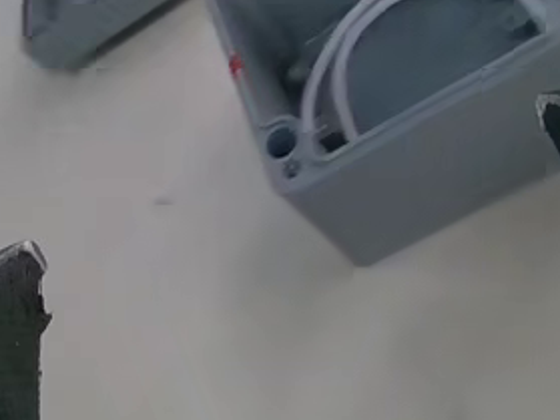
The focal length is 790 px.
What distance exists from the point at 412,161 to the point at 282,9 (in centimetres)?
6.8

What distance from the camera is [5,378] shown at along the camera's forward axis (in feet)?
0.288

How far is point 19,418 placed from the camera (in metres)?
0.089

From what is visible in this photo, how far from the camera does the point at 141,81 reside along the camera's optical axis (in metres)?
0.252

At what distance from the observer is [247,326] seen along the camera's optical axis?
0.610ft

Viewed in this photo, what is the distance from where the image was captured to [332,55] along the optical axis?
0.206 metres

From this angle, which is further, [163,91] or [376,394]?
[163,91]

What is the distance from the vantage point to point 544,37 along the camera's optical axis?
14.5cm

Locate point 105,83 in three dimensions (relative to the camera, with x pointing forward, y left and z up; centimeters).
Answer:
(26.3, 6.0, 4.3)

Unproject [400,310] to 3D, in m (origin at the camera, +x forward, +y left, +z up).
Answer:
(0.179, -0.026, -0.022)

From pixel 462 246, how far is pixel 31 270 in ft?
0.356

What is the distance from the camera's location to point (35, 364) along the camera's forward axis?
0.096 m

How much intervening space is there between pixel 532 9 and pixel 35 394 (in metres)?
0.130

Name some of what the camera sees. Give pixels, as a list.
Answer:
- box (426, 67)

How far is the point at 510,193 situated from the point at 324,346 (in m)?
0.055

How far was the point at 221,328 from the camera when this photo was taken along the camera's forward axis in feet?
0.614
